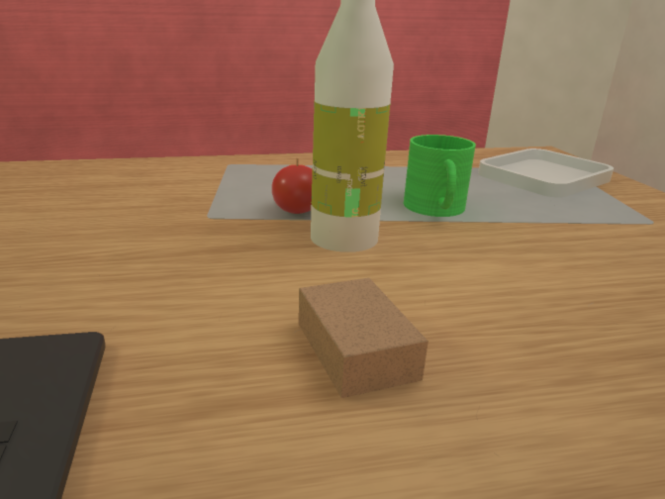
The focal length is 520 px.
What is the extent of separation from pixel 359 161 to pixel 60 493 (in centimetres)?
36.9

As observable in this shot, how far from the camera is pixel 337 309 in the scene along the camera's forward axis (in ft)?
1.261

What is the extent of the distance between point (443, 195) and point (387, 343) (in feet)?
1.107

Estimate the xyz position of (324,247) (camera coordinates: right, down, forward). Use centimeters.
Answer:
(-0.9, -0.3, 56.0)

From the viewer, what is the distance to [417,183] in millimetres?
653

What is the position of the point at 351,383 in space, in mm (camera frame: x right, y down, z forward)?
(13, 89, 346)

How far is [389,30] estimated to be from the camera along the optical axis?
111.0 centimetres

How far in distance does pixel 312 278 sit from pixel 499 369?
0.621 ft

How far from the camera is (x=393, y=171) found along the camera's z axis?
32.53 inches

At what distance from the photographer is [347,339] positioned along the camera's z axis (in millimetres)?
351

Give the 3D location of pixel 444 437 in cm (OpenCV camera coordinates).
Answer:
(6.9, 11.5, 32.3)

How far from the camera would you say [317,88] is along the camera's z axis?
0.506m

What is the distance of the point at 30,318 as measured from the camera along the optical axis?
41.4 cm

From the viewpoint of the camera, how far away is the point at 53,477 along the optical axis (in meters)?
0.264

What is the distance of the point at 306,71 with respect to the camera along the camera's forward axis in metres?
1.105

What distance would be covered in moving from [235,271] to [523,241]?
32.8 centimetres
